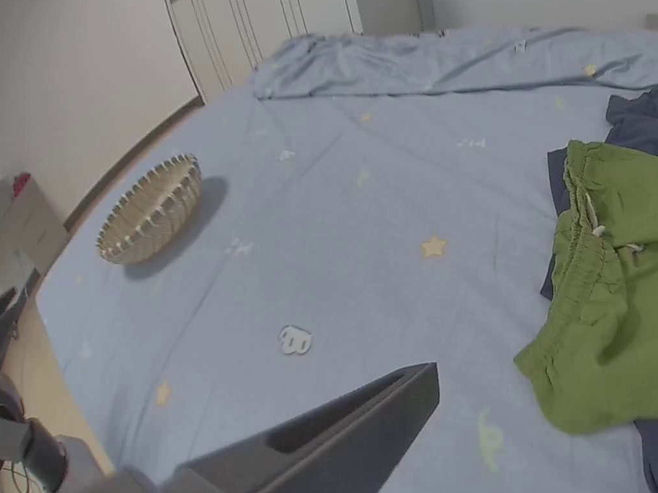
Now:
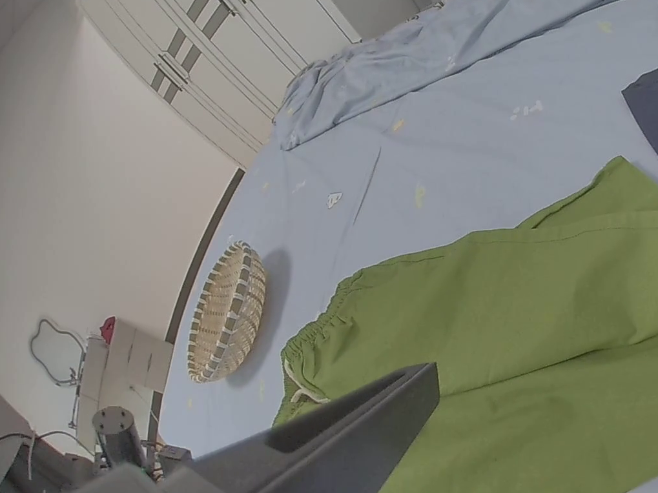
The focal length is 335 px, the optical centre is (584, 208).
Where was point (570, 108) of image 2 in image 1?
[505, 152]
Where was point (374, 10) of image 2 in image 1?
[384, 12]
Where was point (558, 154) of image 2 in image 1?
[482, 182]
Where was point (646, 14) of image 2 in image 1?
[594, 103]
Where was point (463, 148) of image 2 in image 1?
[411, 154]
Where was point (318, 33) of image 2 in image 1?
[329, 10]
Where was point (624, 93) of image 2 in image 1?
[549, 154]
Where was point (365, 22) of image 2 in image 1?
[373, 19]
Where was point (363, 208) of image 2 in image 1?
[310, 171]
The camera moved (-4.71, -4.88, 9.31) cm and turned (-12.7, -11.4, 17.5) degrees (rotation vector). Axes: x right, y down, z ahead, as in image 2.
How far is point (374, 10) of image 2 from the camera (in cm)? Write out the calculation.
Same point in image 1: (384, 12)
Lens distortion: too large to triangulate
Depth ~ 113.2 cm
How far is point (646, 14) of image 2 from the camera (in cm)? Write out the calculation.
Same point in image 1: (594, 103)
Lens distortion: too large to triangulate
Depth ~ 53.1 cm
